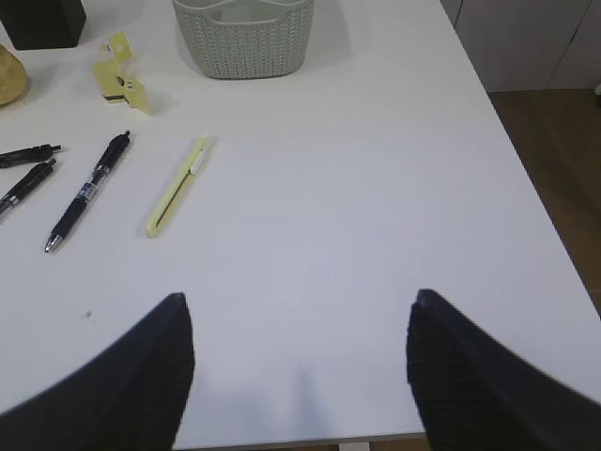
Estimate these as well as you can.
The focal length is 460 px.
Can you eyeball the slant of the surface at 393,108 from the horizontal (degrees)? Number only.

0

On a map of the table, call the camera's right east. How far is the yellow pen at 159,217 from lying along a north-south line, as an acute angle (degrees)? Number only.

17

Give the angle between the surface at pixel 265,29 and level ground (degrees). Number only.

80

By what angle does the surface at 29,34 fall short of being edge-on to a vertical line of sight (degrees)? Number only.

0

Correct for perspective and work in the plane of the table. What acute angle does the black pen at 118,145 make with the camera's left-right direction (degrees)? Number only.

78

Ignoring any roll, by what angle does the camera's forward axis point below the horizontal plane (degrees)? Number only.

54

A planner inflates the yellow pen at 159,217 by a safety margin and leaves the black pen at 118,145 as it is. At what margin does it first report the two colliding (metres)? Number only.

0.062

